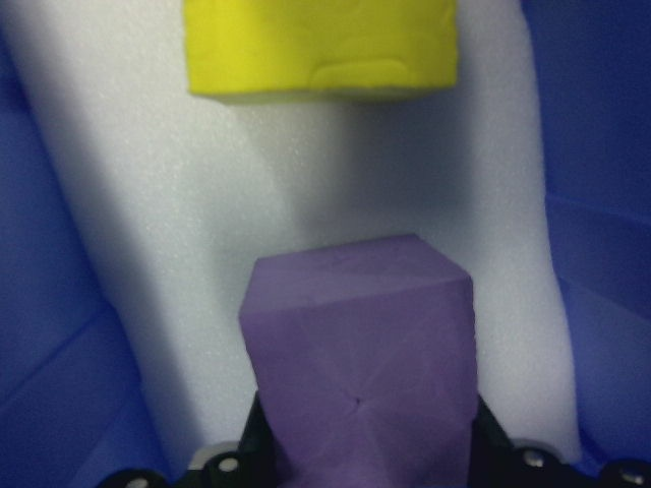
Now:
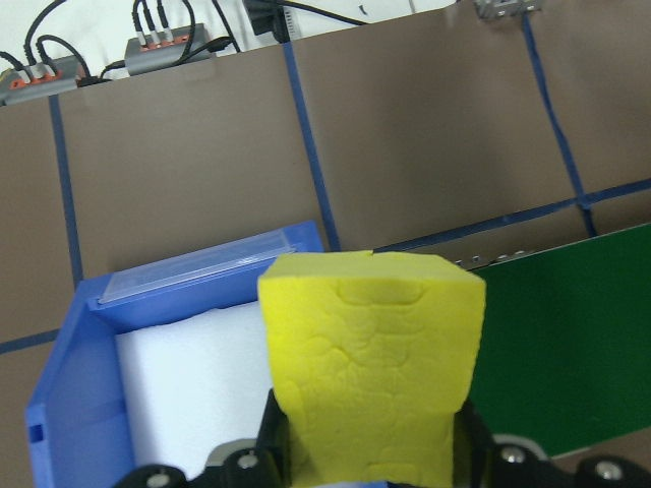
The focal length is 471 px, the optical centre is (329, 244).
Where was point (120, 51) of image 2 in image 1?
out of view
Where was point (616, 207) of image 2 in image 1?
out of view
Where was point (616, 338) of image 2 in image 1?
out of view
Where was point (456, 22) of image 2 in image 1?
out of view
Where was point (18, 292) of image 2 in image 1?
out of view
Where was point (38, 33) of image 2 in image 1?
out of view
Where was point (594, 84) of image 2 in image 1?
out of view
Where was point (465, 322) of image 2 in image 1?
moved
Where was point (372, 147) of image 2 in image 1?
out of view
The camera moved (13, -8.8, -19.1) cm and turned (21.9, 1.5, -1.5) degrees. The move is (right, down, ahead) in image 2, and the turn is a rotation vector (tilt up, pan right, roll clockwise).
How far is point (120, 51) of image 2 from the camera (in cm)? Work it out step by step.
Same point in image 1: out of view, so can't triangulate
Estimated depth ≈ 47.8 cm
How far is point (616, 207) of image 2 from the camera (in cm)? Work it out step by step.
Same point in image 1: out of view, so can't triangulate
Estimated depth ≈ 43.7 cm
